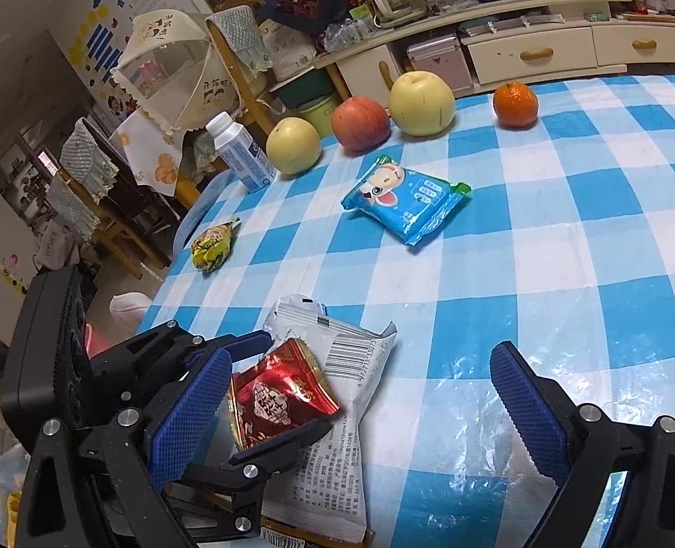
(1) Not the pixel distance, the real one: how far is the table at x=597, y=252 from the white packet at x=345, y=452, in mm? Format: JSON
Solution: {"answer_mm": 203}
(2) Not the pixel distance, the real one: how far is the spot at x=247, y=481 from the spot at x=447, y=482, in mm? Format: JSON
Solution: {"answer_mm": 102}
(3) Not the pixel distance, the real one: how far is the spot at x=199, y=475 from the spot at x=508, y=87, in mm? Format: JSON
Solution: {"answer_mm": 400}
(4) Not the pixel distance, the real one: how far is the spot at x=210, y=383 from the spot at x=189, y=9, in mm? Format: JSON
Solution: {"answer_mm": 2115}
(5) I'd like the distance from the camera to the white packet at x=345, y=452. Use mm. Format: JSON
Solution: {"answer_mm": 156}
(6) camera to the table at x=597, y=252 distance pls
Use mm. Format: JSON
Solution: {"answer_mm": 164}
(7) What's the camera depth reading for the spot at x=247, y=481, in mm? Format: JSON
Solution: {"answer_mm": 123}
